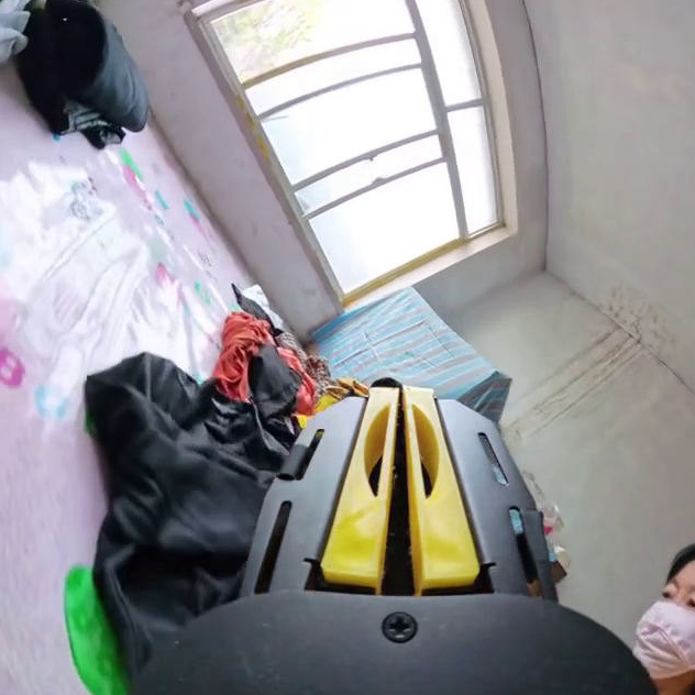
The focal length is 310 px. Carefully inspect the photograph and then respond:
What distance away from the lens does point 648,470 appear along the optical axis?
170.9 centimetres

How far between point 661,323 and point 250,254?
387.3 centimetres

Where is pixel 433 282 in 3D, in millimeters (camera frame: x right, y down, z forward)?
(920, -730, 3267)

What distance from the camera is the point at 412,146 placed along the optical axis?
8.405 feet

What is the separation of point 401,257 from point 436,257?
1.263ft

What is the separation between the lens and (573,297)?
3.14 m

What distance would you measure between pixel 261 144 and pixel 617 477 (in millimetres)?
4009

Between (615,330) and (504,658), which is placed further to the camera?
(615,330)

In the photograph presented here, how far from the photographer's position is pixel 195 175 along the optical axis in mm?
2044

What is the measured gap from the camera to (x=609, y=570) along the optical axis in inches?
54.97

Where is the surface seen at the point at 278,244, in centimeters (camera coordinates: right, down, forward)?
(-60.6, -89.8, 263.5)

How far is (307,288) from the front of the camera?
116.90 inches

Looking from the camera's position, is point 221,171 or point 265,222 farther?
point 265,222

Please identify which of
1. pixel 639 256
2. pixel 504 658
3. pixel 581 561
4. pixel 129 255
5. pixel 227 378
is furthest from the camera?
pixel 639 256

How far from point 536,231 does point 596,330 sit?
1.35 meters

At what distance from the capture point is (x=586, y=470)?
200.8 centimetres

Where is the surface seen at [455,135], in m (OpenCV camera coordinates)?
(0.955, -2.080, 2.520)

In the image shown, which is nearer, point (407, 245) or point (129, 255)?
point (129, 255)

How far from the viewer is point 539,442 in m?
2.35

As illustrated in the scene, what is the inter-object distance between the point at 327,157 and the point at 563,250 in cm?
279.0

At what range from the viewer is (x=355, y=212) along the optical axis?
2902mm

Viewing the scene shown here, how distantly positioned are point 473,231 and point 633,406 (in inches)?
100.75

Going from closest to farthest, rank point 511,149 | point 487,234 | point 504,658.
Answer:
1. point 504,658
2. point 511,149
3. point 487,234
